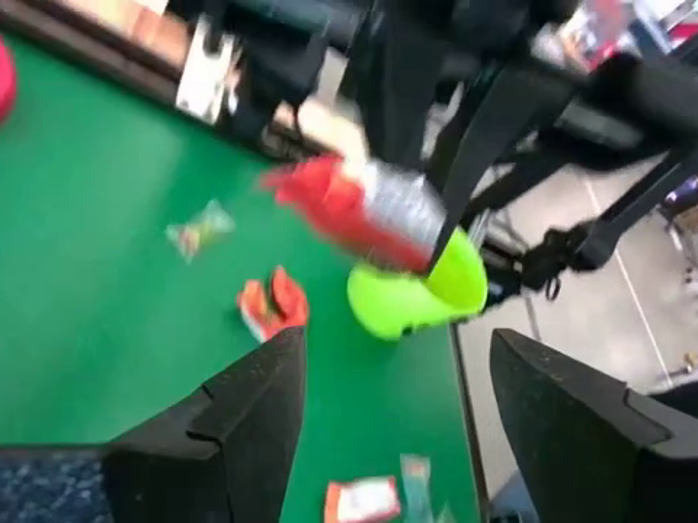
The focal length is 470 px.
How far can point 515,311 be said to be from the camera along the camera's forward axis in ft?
8.391

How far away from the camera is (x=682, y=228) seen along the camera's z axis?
13.929ft

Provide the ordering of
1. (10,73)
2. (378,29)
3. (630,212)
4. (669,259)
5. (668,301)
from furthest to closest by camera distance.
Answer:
(669,259), (668,301), (630,212), (10,73), (378,29)

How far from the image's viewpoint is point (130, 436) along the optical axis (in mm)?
60

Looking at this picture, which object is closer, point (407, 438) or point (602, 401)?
point (602, 401)

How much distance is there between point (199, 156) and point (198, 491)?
0.541 metres

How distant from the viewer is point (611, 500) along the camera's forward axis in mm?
64

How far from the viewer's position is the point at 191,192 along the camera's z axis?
0.514 metres

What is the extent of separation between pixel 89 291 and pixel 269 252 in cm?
19.7

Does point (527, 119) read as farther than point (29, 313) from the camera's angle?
No

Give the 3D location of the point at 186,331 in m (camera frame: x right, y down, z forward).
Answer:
(-0.148, 0.064, 0.432)

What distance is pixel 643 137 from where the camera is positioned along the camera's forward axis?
188mm

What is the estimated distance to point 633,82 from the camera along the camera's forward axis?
0.163 metres

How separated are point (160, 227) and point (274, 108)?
0.686ft

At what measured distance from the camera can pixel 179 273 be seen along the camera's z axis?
457 millimetres

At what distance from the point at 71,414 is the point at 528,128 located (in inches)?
14.14

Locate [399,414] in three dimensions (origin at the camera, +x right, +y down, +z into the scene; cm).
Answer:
(5.8, 17.7, 54.0)
